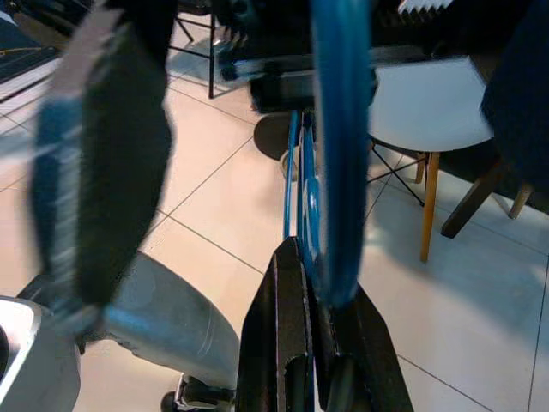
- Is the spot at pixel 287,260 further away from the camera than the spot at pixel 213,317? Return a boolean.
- false
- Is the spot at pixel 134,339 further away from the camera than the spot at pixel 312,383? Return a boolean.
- true
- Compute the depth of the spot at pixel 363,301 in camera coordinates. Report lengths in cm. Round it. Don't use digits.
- eight centimetres
